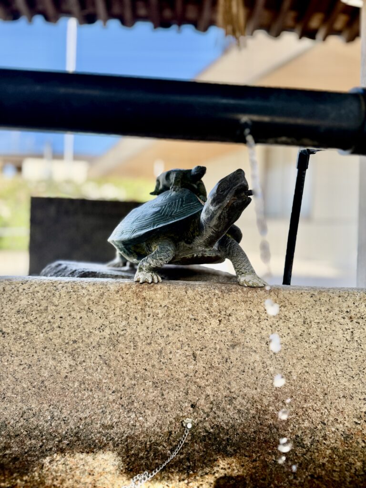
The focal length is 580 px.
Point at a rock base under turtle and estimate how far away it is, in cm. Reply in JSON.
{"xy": [129, 272], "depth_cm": 107.8}
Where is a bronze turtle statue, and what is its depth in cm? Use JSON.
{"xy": [187, 230], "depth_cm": 92.2}
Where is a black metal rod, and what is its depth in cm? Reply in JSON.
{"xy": [296, 211], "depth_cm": 86.5}
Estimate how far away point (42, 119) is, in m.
0.52
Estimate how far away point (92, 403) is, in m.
0.79
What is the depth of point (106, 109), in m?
0.52
